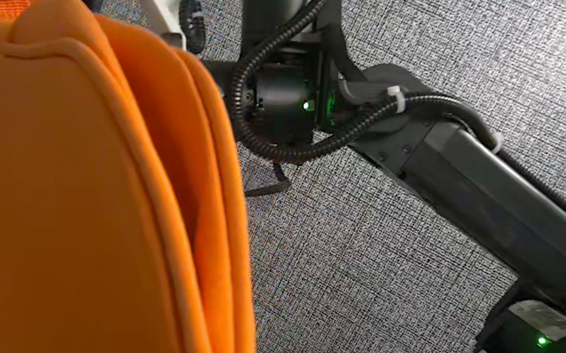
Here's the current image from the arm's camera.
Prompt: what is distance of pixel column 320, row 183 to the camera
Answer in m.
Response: 0.709 meters

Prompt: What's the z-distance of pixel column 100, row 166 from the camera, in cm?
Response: 8.7 centimeters

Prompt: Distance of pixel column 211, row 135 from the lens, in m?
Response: 0.086 meters

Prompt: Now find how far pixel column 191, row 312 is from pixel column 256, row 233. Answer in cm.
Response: 65.4 centimeters

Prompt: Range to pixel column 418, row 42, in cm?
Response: 69.3 centimeters

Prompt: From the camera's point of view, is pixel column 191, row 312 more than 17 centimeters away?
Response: Nope

